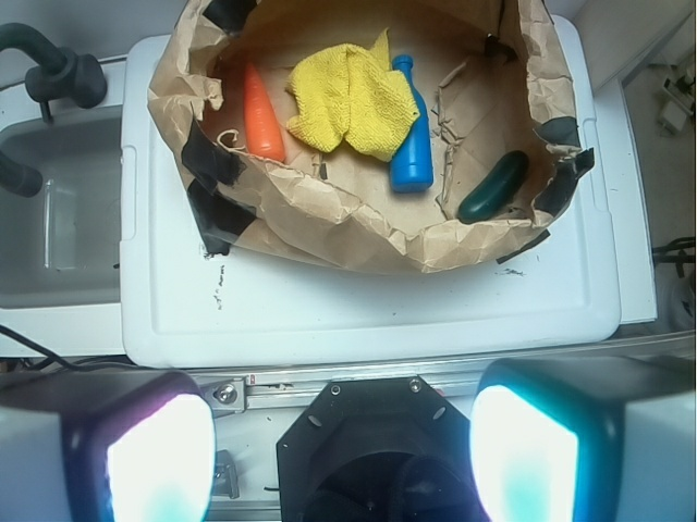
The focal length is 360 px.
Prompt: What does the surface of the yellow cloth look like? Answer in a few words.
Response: Fuzzy and nubby, like terry cloth

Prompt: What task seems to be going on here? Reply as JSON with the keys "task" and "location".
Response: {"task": "picking up or placing objects", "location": "an open paper bag on a white surface"}

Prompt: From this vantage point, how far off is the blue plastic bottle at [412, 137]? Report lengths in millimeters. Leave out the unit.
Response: 277

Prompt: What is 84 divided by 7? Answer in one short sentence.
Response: 84 divided by 7 is 12.

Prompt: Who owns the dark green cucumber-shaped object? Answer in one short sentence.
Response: The photo can't tell me who owns it.

